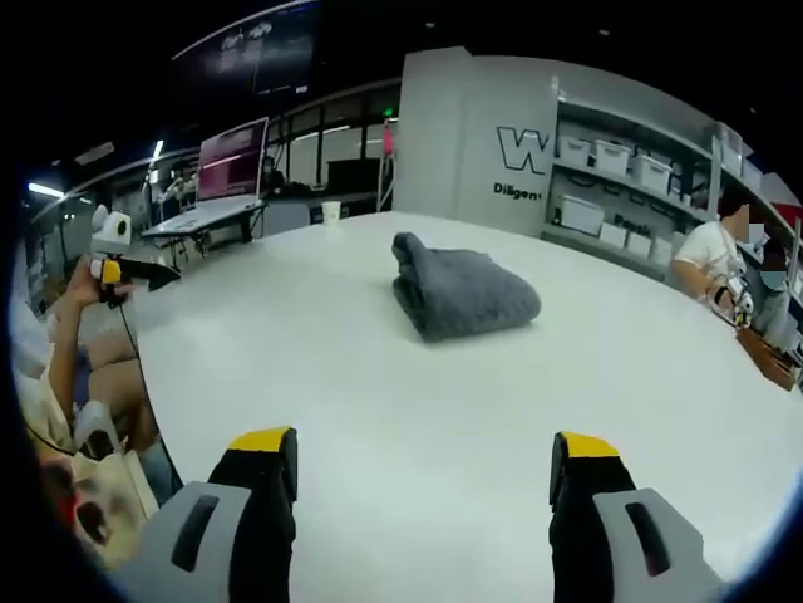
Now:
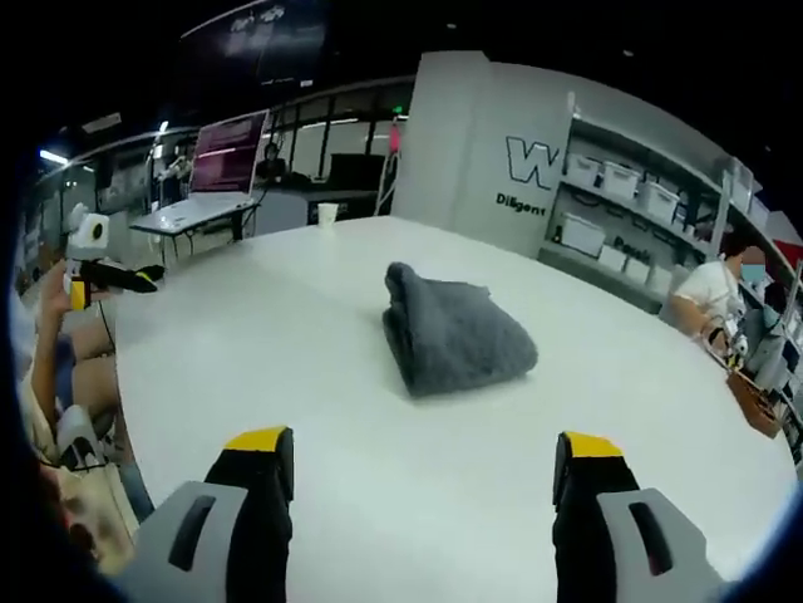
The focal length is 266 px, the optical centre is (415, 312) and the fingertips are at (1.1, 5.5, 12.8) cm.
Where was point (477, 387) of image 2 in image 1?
[485, 332]
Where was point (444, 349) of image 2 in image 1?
[452, 298]
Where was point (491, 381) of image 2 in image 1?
[498, 326]
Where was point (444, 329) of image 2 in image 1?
[451, 283]
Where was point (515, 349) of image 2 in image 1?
[518, 298]
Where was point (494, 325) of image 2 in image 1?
[498, 281]
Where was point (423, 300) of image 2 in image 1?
[430, 262]
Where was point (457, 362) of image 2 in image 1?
[465, 307]
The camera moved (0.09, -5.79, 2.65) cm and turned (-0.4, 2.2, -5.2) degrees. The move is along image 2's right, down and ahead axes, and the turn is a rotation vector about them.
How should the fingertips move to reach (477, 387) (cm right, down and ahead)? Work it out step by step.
In image 1: (485, 332)
Lens distortion: small
Without the rotation = (485, 332) rotated by (0.4, -2.2, 5.2) degrees = (472, 336)
Shift in y = 336 - 387 = -51 px
Pixels from centre = 336 - 312 = 24 px
Depth = (focal length × move down - pixels from centre × move ahead) / shift = (266 × (-5.79) - 24 × 2.65) / (-51) = (-1540.14 - 63.6) / (-51) = -1603.74 / (-51) = 31.4 cm
Right of the camera ≈ 7.7 cm
Down from the camera ≈ 9.3 cm
Offset = (right, down, depth) - fingertips = (7.7, 9.3, 31.4) - (1.1, 5.5, 12.8) = (6.6, 3.8, 18.6) cm
If I closed now, would that point be between the fingertips? no
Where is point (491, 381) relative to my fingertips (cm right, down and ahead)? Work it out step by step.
In image 1: (498, 326)
Lens distortion: small
Without the rotation = (498, 326) rotated by (0.4, -2.2, 5.2) degrees = (485, 331)
Shift in y = 331 - 381 = -50 px
Pixels from centre = 331 - 312 = 19 px
Depth = (focal length × move down - pixels from centre × move ahead) / shift = (266 × (-5.79) - 19 × 2.65) / (-50) = (-1540.14 - 50.35) / (-50) = -1590.49 / (-50) = 31.8 cm
Right of the camera ≈ 9.6 cm
Down from the camera ≈ 8.6 cm
Offset = (right, down, depth) - fingertips = (9.6, 8.6, 31.8) - (1.1, 5.5, 12.8) = (8.5, 3.1, 19.0) cm
If I closed now, would that point be between the fingertips? no
